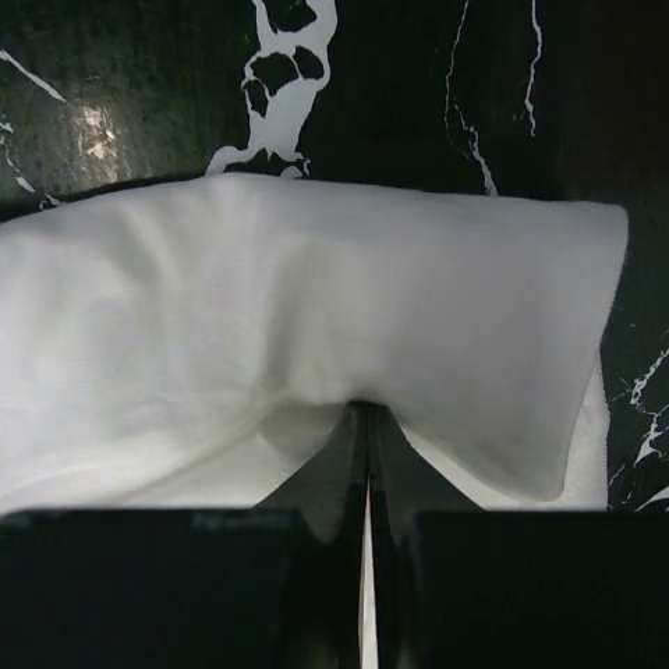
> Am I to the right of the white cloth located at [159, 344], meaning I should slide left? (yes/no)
Yes.
